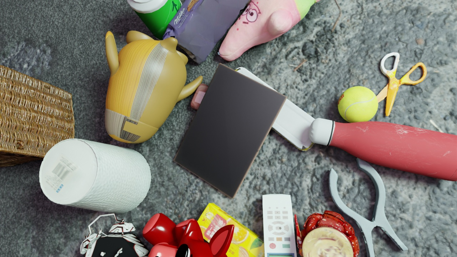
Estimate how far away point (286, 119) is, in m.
0.604
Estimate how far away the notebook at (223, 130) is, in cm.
60.5
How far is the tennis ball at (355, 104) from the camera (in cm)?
57.1
